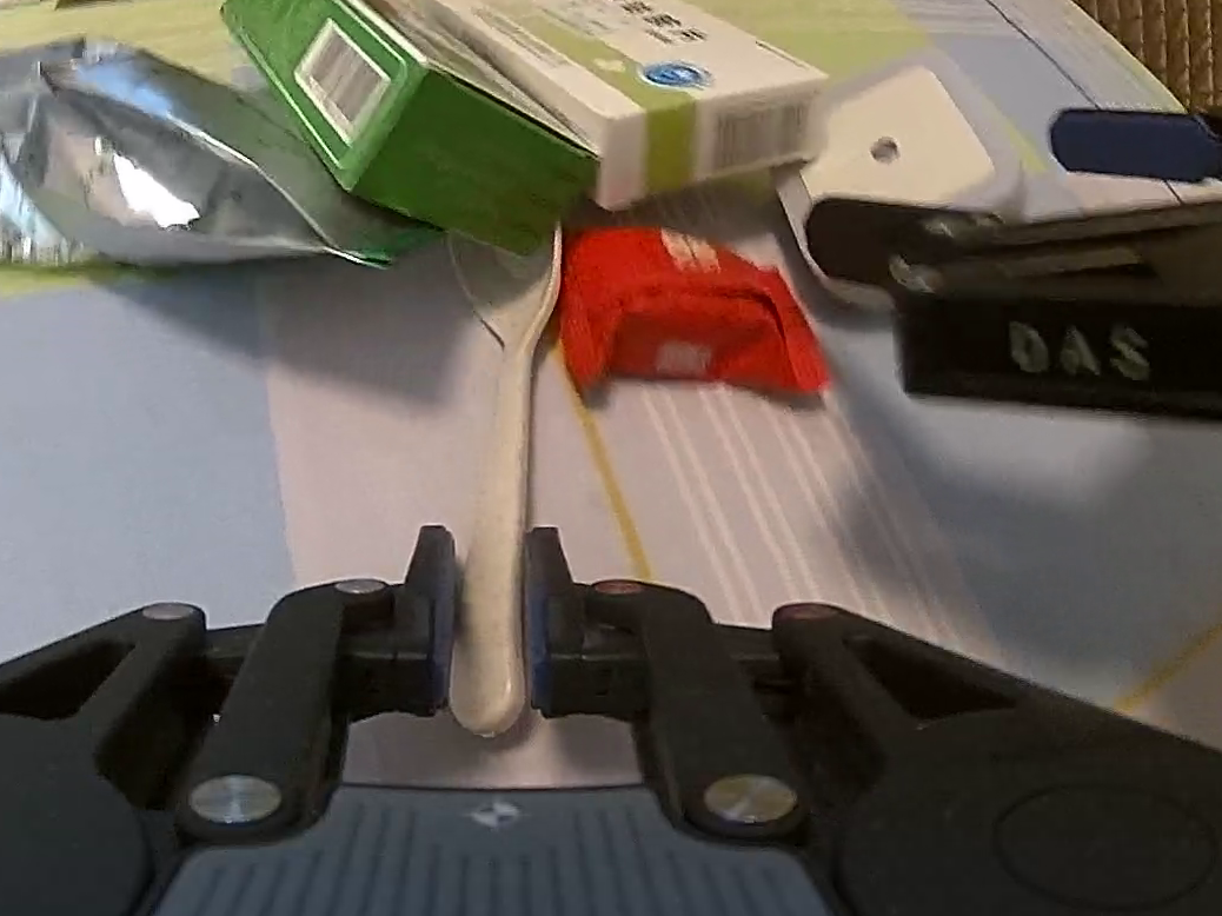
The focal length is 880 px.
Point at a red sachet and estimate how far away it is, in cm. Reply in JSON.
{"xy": [651, 300], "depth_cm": 19.4}
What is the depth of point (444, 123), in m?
0.171
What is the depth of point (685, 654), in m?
0.087
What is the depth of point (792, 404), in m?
0.205
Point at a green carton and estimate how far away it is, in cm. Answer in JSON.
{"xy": [416, 125], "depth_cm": 16.8}
